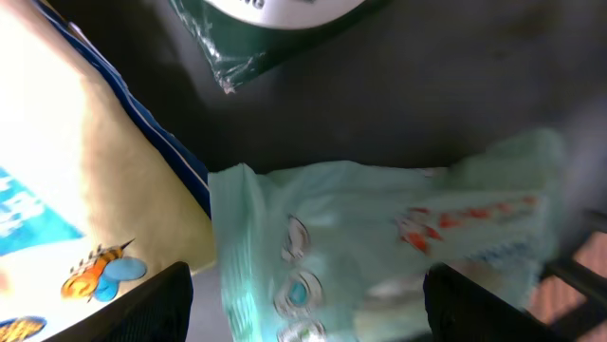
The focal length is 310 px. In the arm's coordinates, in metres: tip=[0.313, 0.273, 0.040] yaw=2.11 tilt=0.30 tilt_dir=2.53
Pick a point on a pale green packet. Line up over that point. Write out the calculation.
Pale green packet: pixel (323, 224)
Where the gripper would land: (303, 280)
Offset right in the image ≈ 0.006 m
Offset up in the image ≈ 0.018 m
Image right, in the arm's axes = (cos(yaw), sin(yaw)) = (cos(2.11), sin(2.11)) = (-0.513, 0.858)
Image up, in the arm's axes = (-sin(yaw), cos(yaw)) = (-0.858, -0.513)
Move = offset right × image right + offset up × image up = 0.006 × (-0.513, 0.858) + 0.018 × (-0.858, -0.513) = (-0.019, -0.004) m
Goal = tip + move = (0.313, 0.273) + (-0.019, -0.004) = (0.294, 0.269) m
Distance to move = √((-0.019)² + (-0.004)²) = 0.019 m
Lined up already (within 0.02 m)? 0.019 < 0.02, so yes
